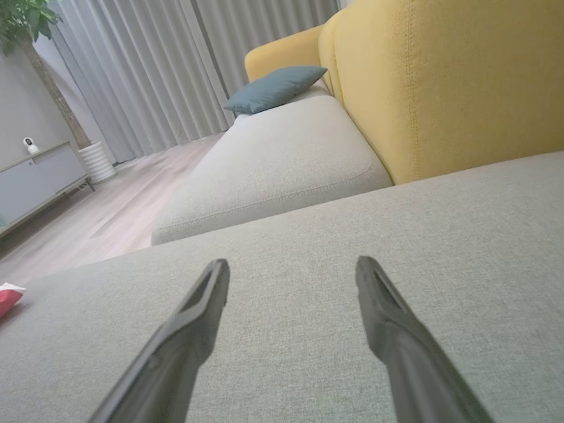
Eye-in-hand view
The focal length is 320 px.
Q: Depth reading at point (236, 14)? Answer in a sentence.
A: The camera is separated from point (236, 14) by 3.43 meters.
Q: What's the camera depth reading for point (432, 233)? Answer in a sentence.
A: Point (432, 233) lies at roughly 0.32 meters from the camera.
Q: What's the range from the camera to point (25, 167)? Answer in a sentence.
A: The distance between the lens and point (25, 167) is 2.44 meters.
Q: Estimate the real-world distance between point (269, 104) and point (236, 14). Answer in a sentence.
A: As the crow flies, point (269, 104) to point (236, 14) is 2.33 meters.
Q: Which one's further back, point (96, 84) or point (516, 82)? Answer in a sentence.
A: In this photo, of point (96, 84) and point (516, 82), the more distant one is point (96, 84).
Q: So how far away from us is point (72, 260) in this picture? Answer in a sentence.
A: Measured from the camera, point (72, 260) is 1.65 meters away.
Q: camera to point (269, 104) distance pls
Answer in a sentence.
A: Measured from the camera, point (269, 104) is 1.68 meters away.
